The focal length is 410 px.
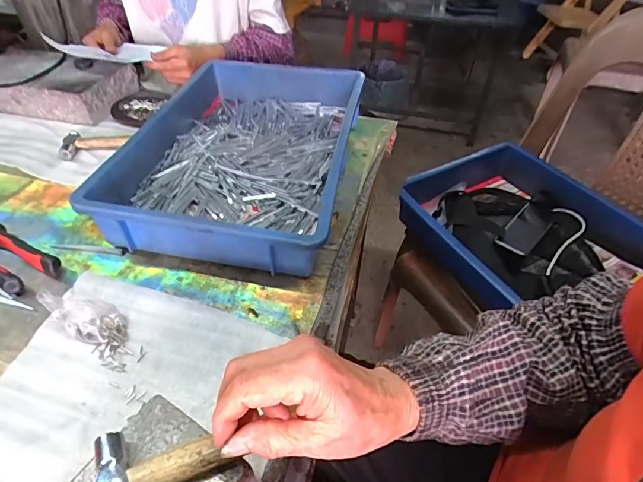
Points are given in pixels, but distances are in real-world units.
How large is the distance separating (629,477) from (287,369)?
18.3 cm

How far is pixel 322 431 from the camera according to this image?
0.240m

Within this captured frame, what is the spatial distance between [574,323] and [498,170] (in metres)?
0.528

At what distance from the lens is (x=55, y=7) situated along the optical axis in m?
1.476

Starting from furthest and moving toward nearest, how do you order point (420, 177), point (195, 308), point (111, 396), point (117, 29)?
point (117, 29) > point (420, 177) > point (195, 308) > point (111, 396)

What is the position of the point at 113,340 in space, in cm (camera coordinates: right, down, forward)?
(-21.3, 10.2, 42.4)

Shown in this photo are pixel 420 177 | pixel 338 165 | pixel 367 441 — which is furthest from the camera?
pixel 420 177

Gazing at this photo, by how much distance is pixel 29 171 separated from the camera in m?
0.616

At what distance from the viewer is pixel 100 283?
474 millimetres

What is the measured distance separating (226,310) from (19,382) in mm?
198

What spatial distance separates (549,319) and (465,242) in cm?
31.4

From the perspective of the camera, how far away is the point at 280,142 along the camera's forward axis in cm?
66.5

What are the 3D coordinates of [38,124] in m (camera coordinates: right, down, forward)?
(-0.492, -0.201, 0.718)

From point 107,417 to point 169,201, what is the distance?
29.2cm

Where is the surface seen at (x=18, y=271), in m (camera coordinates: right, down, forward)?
(-0.356, 0.036, 0.487)

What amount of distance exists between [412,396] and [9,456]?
0.332 m

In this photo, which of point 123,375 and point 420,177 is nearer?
point 123,375

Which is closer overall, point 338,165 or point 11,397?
point 11,397

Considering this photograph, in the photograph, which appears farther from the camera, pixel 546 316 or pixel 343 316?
pixel 343 316

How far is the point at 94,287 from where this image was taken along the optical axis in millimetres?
469

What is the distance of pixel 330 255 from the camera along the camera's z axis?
1.709 ft

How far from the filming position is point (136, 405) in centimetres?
38.0

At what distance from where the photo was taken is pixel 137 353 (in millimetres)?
417
